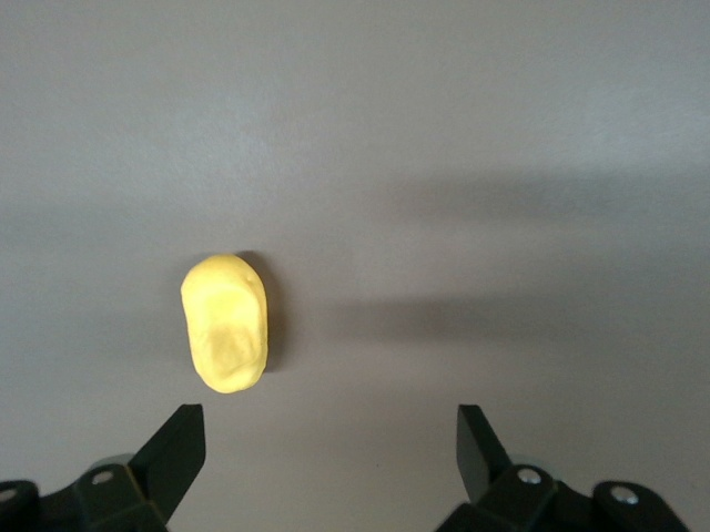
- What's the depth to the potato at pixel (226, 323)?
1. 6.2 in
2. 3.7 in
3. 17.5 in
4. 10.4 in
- 4.
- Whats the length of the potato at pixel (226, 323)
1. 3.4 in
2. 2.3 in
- 1.
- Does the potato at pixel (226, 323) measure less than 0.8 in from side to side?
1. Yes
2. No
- 2.
